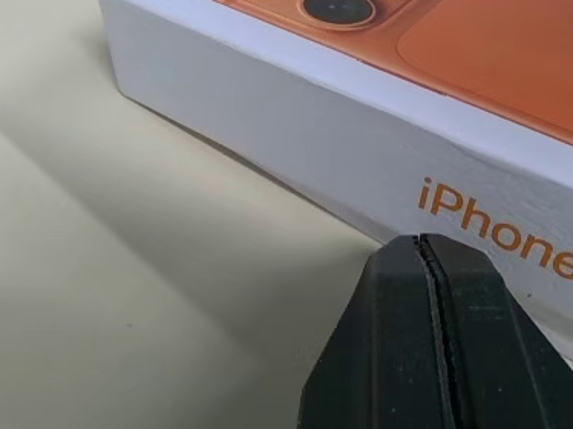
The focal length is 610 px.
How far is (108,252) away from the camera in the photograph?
0.12 meters

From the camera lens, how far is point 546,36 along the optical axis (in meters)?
0.11

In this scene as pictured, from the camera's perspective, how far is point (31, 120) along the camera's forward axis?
0.14m

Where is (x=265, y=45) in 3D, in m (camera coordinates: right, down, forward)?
(-0.003, -0.029, 0.105)

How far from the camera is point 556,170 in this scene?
82mm

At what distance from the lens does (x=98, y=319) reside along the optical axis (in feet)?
0.36

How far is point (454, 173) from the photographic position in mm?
91

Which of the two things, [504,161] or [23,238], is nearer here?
[504,161]

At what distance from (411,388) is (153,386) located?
5.4cm

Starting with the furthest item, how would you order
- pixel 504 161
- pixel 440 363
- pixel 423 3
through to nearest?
1. pixel 423 3
2. pixel 504 161
3. pixel 440 363

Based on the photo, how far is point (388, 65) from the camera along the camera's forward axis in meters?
0.10

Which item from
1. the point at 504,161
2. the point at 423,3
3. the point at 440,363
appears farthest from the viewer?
the point at 423,3

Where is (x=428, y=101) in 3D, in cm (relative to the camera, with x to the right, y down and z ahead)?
(2.2, -1.8, 9.3)

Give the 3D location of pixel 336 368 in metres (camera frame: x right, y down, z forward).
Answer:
(0.006, 0.017, 0.067)

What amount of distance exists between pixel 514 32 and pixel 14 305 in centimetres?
10.3

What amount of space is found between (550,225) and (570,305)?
1.5 centimetres

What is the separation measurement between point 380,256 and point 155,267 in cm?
4.9

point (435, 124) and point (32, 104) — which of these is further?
point (32, 104)

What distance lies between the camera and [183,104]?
0.12 meters

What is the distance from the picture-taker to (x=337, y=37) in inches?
4.18

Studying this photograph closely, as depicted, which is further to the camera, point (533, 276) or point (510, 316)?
point (533, 276)
